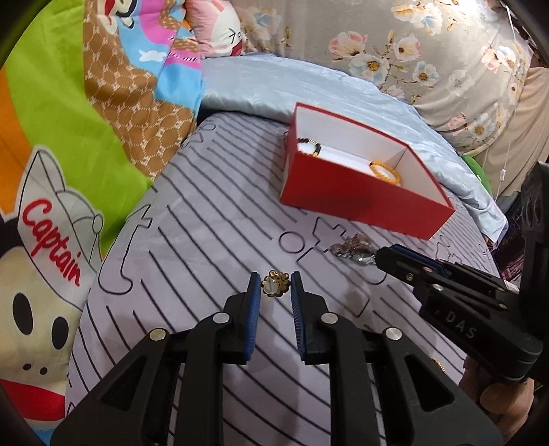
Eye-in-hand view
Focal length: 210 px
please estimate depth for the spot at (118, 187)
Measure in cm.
Roughly 18.1 cm
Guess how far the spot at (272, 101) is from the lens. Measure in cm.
Roughly 34.8 cm
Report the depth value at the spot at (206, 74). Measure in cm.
Roughly 40.7 cm
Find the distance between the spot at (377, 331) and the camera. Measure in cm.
Roughly 15.3 cm
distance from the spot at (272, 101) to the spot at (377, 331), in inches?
Roughly 15.3 in
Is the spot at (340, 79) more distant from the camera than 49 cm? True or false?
True
